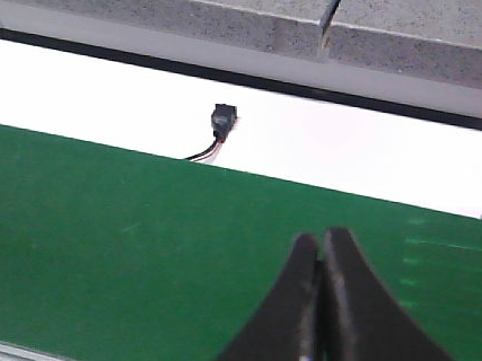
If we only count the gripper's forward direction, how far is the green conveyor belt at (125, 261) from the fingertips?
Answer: About 181 mm.
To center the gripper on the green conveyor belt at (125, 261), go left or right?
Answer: Left, I think.
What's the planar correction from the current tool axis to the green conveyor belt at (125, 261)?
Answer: It's 117 mm left and 120 mm down in the gripper's frame.
